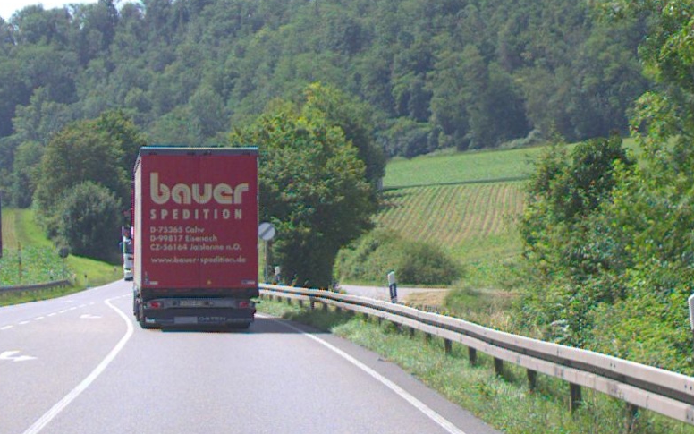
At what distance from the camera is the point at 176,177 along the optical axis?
213 feet

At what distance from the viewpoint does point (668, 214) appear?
164 feet

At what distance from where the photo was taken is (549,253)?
63.3 m

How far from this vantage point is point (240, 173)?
65.2 metres

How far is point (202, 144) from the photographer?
65141 mm

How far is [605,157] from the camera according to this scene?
6146cm

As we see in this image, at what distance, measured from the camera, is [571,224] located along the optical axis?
6217 centimetres

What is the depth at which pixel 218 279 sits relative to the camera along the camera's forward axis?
65.0 m

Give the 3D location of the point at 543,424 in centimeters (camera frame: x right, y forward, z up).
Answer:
(176, 2750, -185)

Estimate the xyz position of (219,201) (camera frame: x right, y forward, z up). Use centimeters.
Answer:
(-271, 6519, 31)

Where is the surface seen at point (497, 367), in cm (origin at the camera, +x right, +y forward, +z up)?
(191, 3883, -189)

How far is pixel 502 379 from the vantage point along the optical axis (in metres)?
35.3
